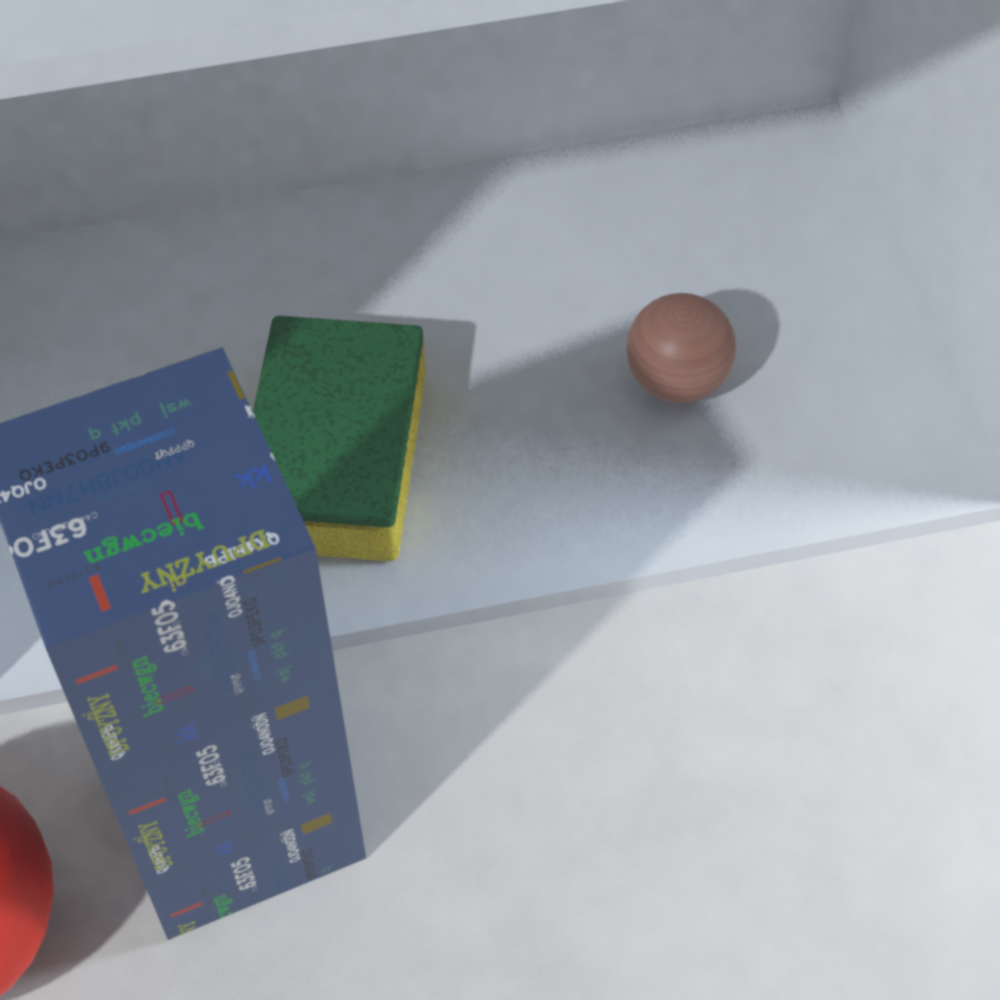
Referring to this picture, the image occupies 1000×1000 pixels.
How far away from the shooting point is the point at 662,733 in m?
0.685

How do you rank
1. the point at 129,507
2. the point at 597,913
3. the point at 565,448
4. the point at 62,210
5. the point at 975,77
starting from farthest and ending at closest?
the point at 62,210 > the point at 565,448 > the point at 975,77 > the point at 597,913 > the point at 129,507

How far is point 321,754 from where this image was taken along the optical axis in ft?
1.911

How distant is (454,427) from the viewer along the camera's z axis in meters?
0.748

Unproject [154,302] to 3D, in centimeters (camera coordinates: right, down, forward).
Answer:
(-14.2, -8.1, 78.4)

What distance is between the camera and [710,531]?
2.364 feet

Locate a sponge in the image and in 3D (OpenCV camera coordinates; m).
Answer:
(344, 427), at (-0.058, -0.027, 0.711)

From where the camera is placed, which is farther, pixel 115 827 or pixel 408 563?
pixel 408 563

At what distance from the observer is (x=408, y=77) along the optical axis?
2.554 feet

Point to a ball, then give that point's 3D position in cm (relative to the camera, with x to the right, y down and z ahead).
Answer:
(681, 347), at (6.9, -5.8, 72.1)

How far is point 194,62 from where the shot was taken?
0.459 meters

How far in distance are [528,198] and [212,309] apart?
144 mm

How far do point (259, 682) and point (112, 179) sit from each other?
329 millimetres

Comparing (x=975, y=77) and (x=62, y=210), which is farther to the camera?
(x=62, y=210)

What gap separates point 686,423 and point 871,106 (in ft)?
0.557

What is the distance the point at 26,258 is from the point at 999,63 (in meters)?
0.399

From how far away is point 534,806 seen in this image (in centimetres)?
66.9

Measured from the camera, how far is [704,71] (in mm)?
813

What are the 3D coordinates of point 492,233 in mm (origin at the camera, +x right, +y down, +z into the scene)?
(-3, -113, 804)
